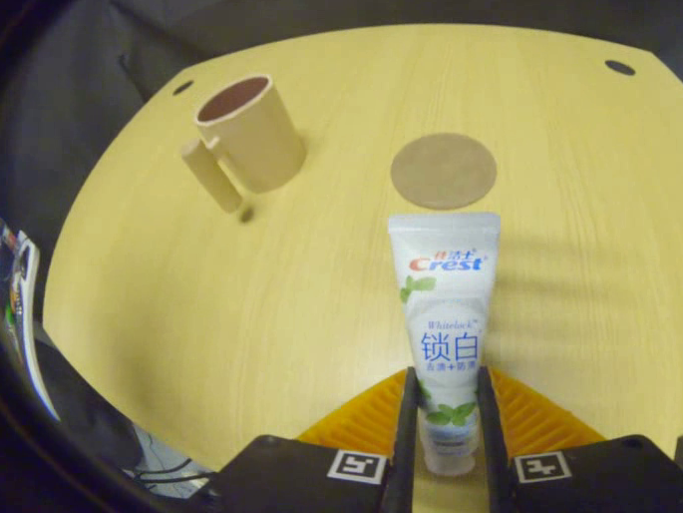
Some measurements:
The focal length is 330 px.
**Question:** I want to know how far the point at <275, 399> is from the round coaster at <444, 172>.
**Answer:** about 9 inches

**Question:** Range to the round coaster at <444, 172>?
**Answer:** about 10 inches

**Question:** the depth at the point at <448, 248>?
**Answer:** about 4 inches

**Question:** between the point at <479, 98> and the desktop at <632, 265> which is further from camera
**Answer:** the point at <479, 98>

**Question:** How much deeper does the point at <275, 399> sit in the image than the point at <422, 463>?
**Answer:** about 2 inches

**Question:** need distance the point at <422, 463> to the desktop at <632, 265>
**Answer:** about 9 inches

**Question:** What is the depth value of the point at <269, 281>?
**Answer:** about 10 inches

